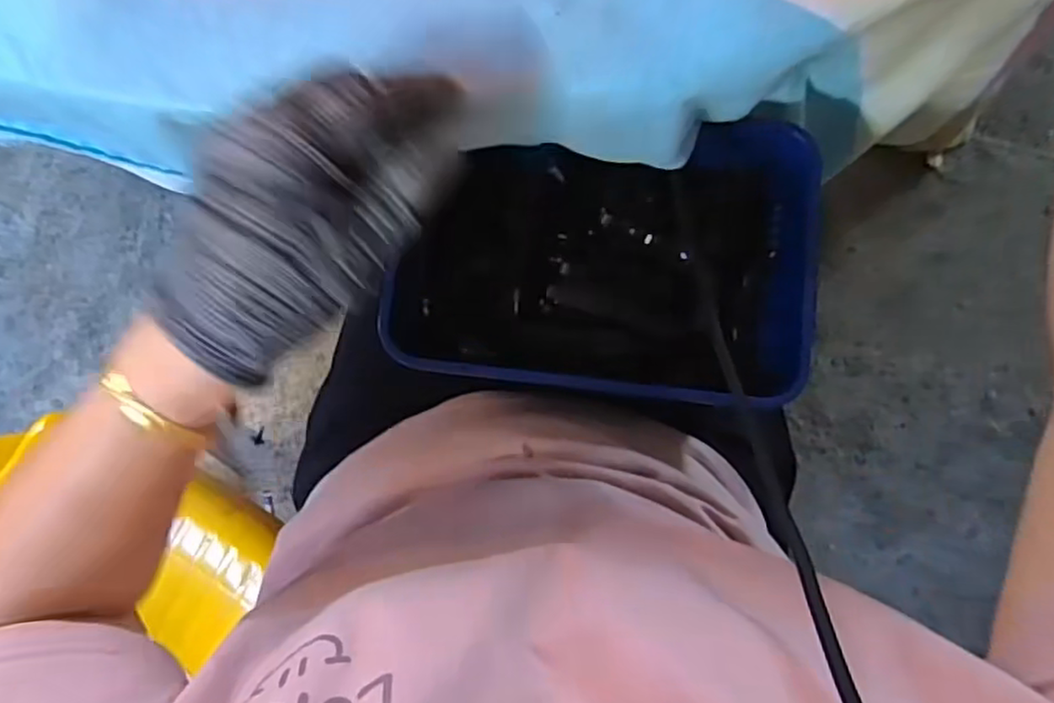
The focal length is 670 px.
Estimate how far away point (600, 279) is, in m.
0.377
